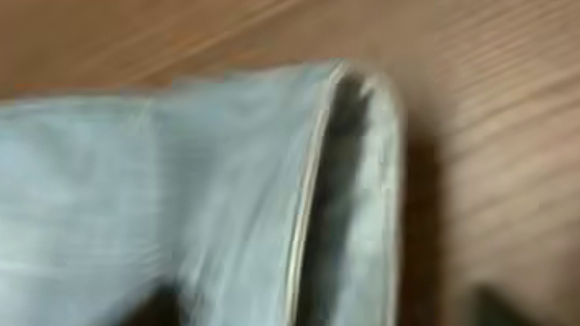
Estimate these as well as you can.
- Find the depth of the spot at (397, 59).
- 23.1cm
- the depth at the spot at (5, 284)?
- 32.1cm
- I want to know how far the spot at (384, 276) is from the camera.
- 21.9cm
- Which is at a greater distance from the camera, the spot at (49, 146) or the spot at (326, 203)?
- the spot at (49, 146)
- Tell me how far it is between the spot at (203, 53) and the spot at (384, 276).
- 14.5cm
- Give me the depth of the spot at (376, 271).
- 22.0cm
